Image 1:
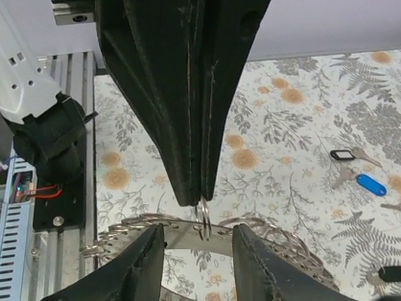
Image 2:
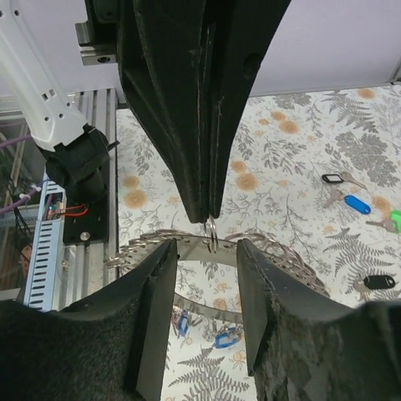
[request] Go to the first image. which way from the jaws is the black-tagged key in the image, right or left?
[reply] right
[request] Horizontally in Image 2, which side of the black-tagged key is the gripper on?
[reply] left
